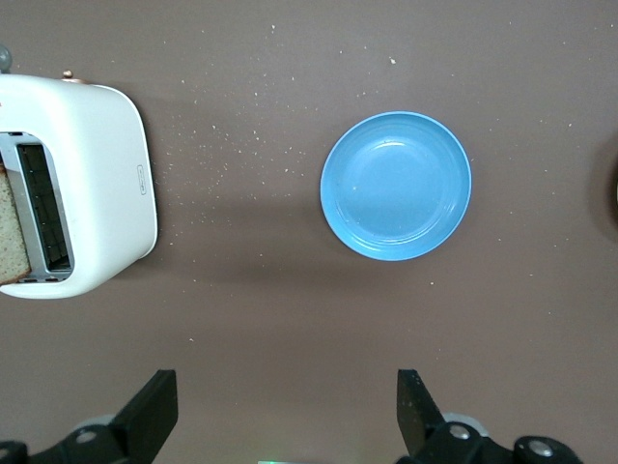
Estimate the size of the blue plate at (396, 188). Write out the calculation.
True size ~ 19.7 cm
Edges: (321, 186), (470, 186)
Size in the image = 470 - 321 = 149 px
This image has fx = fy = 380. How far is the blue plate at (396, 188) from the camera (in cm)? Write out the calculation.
Distance from the camera = focal length * true size / size in the image = 380 * 19.7 / 149 = 50.2 cm
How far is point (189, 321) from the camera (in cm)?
57.7
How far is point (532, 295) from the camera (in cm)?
56.2
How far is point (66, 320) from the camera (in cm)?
57.7
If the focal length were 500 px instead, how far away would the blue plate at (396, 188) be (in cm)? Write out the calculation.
Distance from the camera = focal length * true size / size in the image = 500 * 19.7 / 149 = 66.1 cm
